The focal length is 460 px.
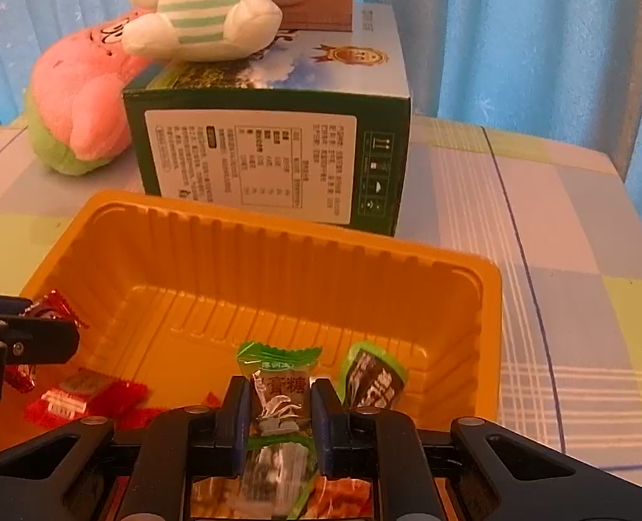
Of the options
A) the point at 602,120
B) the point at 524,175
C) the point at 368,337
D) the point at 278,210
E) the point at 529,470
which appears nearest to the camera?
the point at 529,470

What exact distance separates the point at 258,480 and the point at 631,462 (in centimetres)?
24.0

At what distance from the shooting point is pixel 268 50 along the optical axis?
34.6cm

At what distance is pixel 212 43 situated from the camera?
11.68 inches

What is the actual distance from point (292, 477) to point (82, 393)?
0.122 meters

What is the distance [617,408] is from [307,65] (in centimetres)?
32.8

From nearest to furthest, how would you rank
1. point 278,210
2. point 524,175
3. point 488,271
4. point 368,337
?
1. point 488,271
2. point 368,337
3. point 278,210
4. point 524,175

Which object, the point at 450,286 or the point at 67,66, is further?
the point at 67,66

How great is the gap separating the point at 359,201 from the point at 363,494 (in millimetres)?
209

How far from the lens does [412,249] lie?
10.54 inches

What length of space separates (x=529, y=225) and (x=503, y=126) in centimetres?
28.1

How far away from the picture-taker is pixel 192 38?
0.962ft

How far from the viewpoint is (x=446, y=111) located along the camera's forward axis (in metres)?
0.603

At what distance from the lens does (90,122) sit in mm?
353

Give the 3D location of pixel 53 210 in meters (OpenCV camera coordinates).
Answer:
(-0.254, -0.050, 0.399)

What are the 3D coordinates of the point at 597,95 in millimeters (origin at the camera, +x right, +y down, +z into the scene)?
(348, -206, 489)

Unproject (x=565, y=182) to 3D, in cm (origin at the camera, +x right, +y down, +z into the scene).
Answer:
(26.2, -8.4, 45.1)

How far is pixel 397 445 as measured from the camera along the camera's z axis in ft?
0.268

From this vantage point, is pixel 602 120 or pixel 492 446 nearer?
pixel 492 446

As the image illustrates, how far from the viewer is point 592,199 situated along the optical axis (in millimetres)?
432

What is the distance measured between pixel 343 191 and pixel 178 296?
14.1 cm

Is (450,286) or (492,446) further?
(450,286)

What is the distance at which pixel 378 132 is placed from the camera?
1.006 feet
